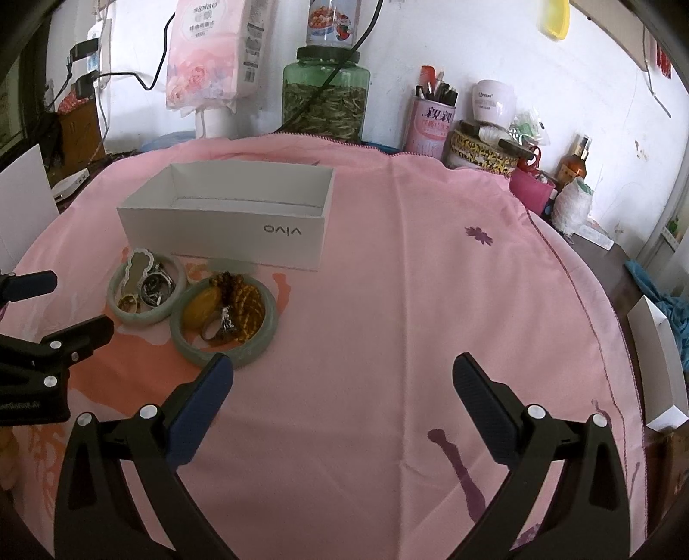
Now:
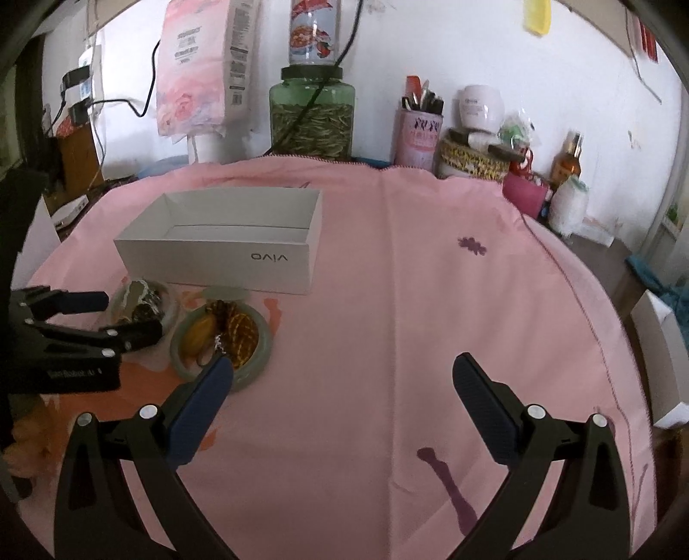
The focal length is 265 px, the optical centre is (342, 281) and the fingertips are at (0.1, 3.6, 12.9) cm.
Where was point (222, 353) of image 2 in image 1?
[229, 328]
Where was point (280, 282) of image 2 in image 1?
[290, 257]
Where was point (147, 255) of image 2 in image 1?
[151, 224]
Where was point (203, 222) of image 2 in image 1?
[209, 194]
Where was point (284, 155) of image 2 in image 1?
[296, 134]
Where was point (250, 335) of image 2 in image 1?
[257, 309]
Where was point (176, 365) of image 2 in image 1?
[177, 339]
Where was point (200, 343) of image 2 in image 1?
[203, 316]
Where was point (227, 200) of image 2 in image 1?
[236, 174]
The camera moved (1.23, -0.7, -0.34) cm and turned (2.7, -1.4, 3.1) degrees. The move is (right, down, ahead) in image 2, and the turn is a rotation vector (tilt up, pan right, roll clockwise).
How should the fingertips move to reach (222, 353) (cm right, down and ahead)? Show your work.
Match in image 1: (229, 328)
Lens distortion: too large to triangulate
Depth by eye ≈ 14.3 cm
Right of the camera ≈ -7.2 cm
Down from the camera ≈ 4.3 cm
Offset = (right, down, depth) − fingertips = (-7.2, 4.3, 14.3) − (0.1, 3.6, 12.9) = (-7.3, 0.7, 1.4) cm
Between the fingers? no
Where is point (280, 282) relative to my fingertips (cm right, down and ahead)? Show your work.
Match in image 1: (290, 257)
Lens distortion: small
Corrected for the turn = (290, 257) rotated by (-2.7, 1.4, -3.1) degrees = (296, 272)
Shift in x = 296 − 280 = 16 px
Pixels from centre = 296 − 342 = -46 px
Depth = (focal length × move right − pixels from centre × move ahead) / shift = (265 × 1.23 − (-46) × (-0.34)) / 16 = (325.95 − 15.64) / 16 = 310.31 / 16 = 19.4 cm
Right of the camera = (x − centre x) × depth / focal length = (280 − 342) × 19.4 / 265 = -4.5 cm
Down from the camera = (y − centre y) × depth / focal length = (282 − 281) × 19.4 / 265 = 0.1 cm
Offset = (right, down, depth) − fingertips = (-4.5, 0.1, 19.4) − (0.1, 3.6, 12.9) = (-4.6, -3.5, 6.5) cm
Between the fingers? no
